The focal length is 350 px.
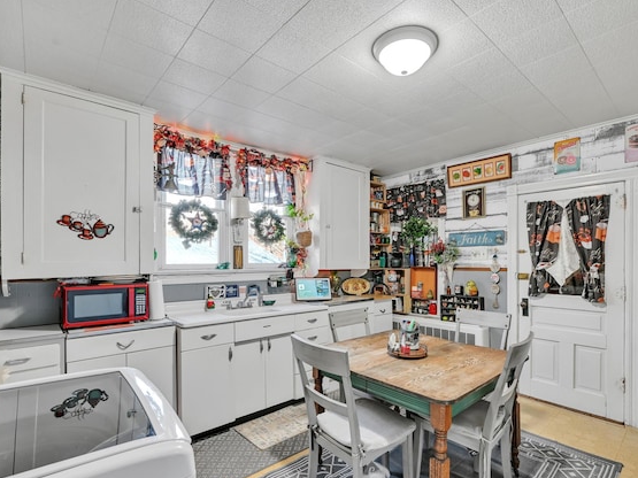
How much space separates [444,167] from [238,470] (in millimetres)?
3607

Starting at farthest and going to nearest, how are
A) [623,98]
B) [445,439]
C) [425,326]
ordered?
1. [425,326]
2. [623,98]
3. [445,439]

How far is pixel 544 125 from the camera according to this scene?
298 centimetres

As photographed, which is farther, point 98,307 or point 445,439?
point 98,307

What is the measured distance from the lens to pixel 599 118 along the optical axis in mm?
2817

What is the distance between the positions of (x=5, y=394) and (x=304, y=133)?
9.05 ft

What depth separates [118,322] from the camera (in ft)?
8.28

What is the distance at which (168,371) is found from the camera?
2.58 meters

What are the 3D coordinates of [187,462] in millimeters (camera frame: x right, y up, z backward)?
(-274, -472, -735)

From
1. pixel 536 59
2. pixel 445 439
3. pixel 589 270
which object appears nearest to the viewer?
pixel 445 439

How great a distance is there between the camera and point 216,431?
274 centimetres

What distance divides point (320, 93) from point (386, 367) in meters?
1.88

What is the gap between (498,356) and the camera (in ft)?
7.05

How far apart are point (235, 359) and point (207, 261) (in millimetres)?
1057

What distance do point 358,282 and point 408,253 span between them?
745 mm

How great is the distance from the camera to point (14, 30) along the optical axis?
1.90 meters

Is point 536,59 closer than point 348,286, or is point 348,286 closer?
point 536,59

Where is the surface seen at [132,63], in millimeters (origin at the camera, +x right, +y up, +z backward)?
(-1107, 1046, -2189)

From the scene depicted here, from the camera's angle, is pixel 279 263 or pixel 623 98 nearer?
pixel 623 98

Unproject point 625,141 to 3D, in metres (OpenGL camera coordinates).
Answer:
(2.54, 0.80, -2.78)

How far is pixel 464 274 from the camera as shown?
12.5 ft

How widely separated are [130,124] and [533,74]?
2.82m

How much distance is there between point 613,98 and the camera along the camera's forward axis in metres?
2.46
